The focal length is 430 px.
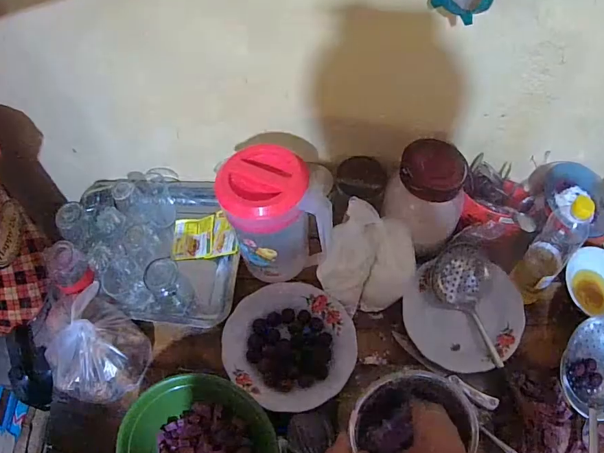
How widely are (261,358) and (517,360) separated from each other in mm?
429

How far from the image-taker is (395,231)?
641 mm

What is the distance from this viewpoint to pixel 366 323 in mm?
697

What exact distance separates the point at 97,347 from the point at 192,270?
238mm

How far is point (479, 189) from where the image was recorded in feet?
2.249

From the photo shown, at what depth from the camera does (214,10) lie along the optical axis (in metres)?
0.527

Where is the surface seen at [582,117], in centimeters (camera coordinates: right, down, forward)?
(45.5, -19.1, 57.3)

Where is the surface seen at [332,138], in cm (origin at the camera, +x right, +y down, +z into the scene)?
(4.8, -14.5, 68.8)

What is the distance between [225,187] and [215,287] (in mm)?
243

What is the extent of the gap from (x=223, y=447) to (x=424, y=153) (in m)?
0.546

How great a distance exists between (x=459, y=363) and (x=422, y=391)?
0.125 m

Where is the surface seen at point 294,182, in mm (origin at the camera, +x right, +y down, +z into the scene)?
(-11, -58, 567)

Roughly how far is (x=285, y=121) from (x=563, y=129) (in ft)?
1.536

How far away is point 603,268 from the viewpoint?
65.4 centimetres

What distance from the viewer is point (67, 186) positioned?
89.0 cm

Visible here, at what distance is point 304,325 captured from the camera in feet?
2.233

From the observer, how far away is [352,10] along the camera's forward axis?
49.7 centimetres

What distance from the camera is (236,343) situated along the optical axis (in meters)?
0.660
